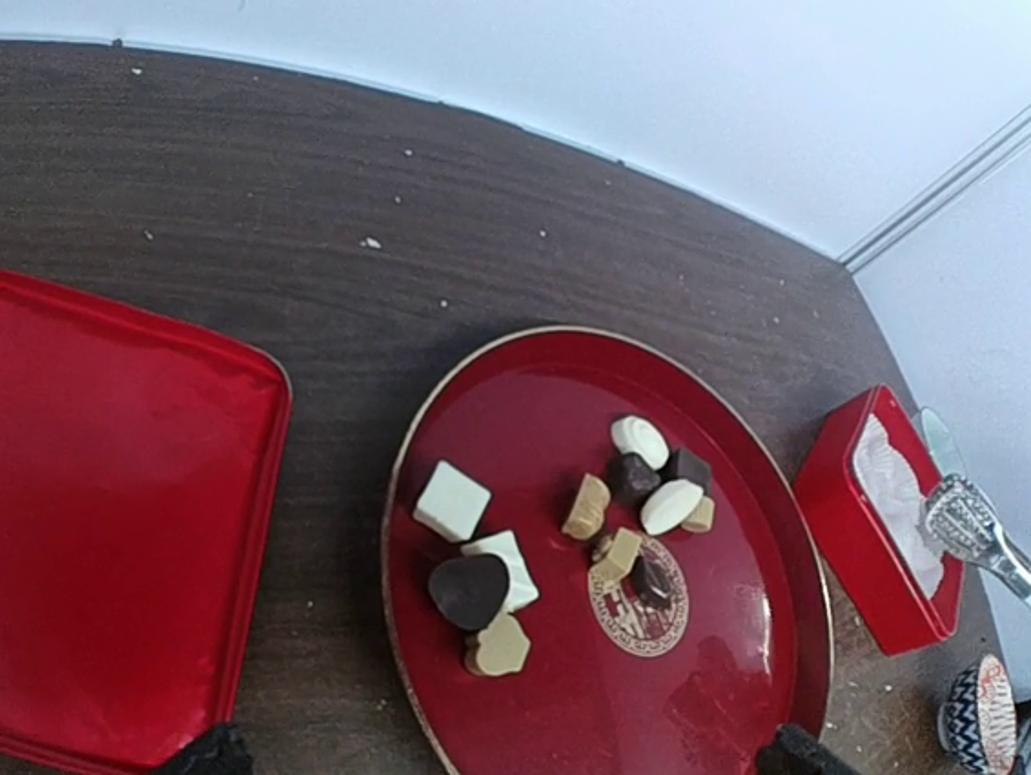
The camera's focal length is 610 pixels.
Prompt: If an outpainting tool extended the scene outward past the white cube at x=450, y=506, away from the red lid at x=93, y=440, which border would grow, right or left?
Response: right

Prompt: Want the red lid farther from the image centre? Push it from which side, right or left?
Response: right

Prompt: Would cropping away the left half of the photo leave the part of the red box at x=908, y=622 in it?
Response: yes

